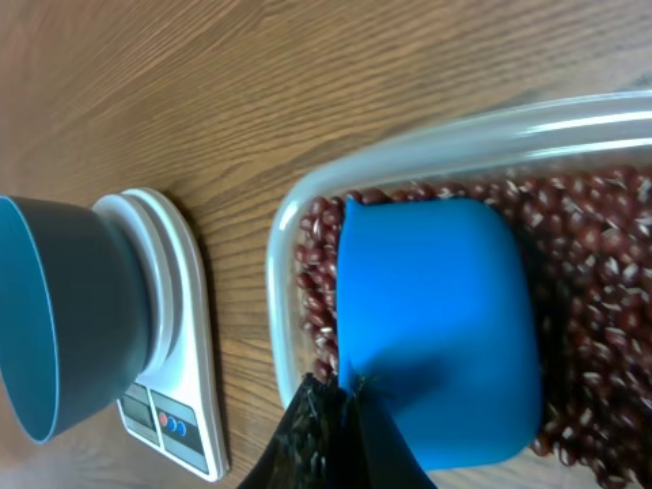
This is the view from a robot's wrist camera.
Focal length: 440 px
> How far off is pixel (313, 344) from whoever took this picture, in centimetres? Answer in JSON.
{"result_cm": 17.2}
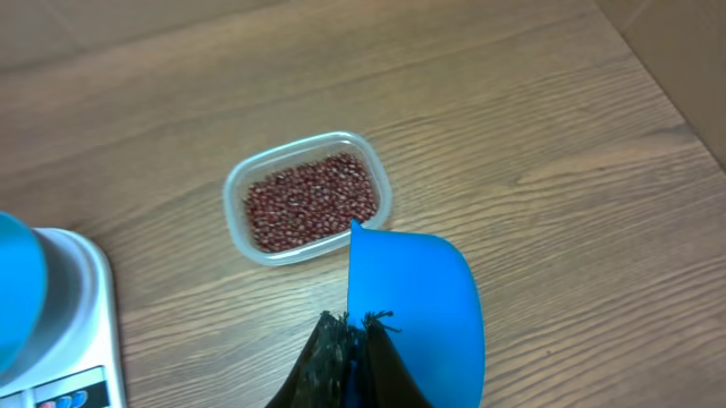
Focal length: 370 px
> How far off is pixel (665, 230) from whoever took this picture, in centimetres? Answer in JSON.
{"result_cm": 43.1}
